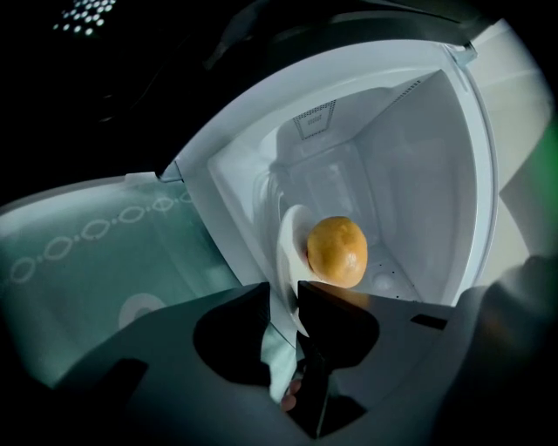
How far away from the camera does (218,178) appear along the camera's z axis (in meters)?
0.084

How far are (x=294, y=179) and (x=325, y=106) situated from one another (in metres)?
0.182

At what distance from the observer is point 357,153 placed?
0.837 ft

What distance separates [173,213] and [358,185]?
0.344m

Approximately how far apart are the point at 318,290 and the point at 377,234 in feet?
1.077

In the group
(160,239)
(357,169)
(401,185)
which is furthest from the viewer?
(357,169)

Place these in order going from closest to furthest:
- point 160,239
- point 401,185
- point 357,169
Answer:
point 160,239 → point 401,185 → point 357,169

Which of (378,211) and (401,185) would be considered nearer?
(401,185)

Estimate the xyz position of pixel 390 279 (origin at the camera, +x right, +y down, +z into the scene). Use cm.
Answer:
(22.0, 11.8, 20.6)

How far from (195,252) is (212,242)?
1.8cm

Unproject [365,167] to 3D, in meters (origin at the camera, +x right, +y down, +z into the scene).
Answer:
(0.193, -0.120, 0.258)

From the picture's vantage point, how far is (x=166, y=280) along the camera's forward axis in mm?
66

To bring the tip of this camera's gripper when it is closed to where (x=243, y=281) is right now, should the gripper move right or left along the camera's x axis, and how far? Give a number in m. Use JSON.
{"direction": "left", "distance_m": 0.040}

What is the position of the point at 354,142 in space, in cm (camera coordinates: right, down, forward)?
(16.4, -17.4, 24.5)

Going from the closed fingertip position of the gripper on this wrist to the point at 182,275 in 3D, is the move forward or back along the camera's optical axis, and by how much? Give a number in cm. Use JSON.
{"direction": "back", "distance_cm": 3.3}

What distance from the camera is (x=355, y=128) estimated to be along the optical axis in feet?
0.649

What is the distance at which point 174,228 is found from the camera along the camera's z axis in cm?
8.1

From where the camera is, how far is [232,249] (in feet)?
0.318

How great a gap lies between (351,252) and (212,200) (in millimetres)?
124

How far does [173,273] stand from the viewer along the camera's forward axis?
71 mm

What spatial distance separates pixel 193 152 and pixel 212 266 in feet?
0.292

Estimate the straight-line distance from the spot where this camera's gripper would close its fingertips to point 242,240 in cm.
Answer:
5.5

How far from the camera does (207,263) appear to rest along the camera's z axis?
0.321 ft

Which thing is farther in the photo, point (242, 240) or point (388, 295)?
point (388, 295)

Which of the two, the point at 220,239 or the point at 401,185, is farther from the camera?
the point at 401,185

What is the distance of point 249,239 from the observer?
0.096 meters

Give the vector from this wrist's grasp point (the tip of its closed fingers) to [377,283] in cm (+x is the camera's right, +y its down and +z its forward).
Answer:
(18.6, 7.3, 10.3)
